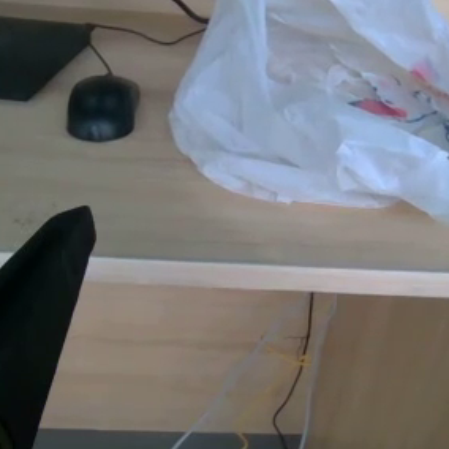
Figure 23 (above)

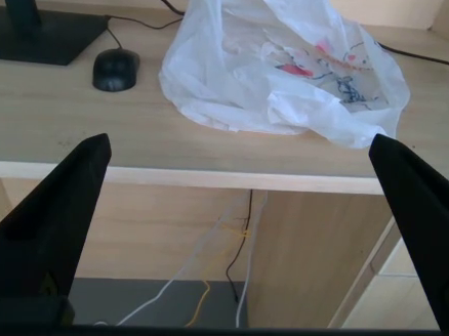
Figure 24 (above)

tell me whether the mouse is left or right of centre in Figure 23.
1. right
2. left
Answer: 2. left
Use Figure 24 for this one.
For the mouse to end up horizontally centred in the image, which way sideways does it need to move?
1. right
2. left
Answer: 1. right
